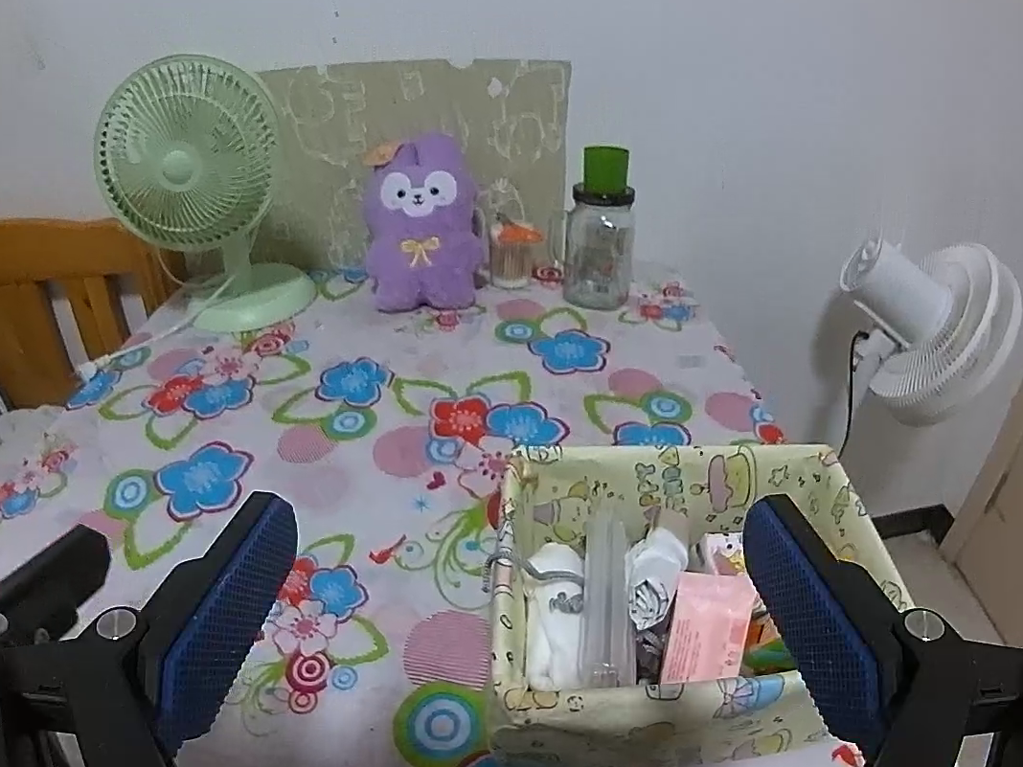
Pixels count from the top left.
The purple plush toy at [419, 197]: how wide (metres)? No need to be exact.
About 0.13 m
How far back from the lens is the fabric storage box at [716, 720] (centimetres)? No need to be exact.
About 19 cm
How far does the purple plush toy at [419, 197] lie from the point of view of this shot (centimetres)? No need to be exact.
About 68 cm
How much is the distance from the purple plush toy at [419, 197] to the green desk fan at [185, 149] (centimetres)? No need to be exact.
About 28 cm
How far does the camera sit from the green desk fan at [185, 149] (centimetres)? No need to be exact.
About 50 cm
